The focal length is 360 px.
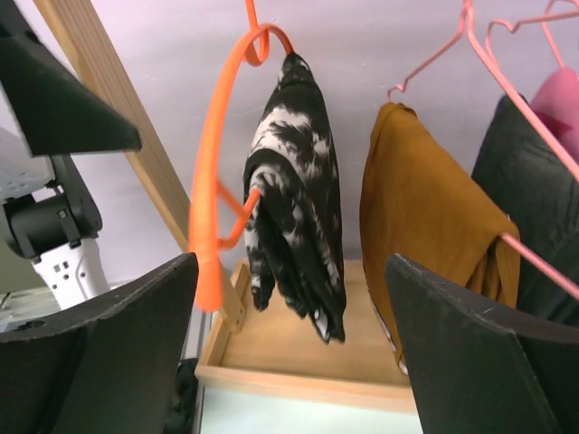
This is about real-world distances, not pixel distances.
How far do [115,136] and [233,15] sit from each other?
14.03 inches

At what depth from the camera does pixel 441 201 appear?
1.013 ft

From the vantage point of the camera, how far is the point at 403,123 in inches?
16.31

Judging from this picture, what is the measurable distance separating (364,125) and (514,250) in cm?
37.2

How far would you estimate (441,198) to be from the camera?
309 millimetres

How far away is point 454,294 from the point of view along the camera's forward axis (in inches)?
3.79

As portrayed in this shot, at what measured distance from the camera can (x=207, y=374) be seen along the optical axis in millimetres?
539

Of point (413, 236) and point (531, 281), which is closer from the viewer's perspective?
point (531, 281)

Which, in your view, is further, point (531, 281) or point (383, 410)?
point (383, 410)

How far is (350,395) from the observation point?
19.40 inches

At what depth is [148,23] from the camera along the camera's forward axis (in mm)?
475

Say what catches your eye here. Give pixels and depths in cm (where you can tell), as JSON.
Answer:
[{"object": "orange hanger", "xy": [213, 182]}, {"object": "pink hanger", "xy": [534, 117]}, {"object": "rust-brown trousers", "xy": [425, 226], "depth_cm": 34.0}, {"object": "black-and-white printed trousers", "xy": [293, 190], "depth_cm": 31.3}]

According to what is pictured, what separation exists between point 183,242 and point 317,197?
0.218 m

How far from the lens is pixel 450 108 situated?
0.569m

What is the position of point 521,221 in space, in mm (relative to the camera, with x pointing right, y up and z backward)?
(198, -1, -304)

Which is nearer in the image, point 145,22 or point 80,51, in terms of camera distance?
point 80,51

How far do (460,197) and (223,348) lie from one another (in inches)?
18.55

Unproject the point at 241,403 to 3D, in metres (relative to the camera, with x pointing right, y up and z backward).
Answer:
(-0.082, -0.287, -0.548)
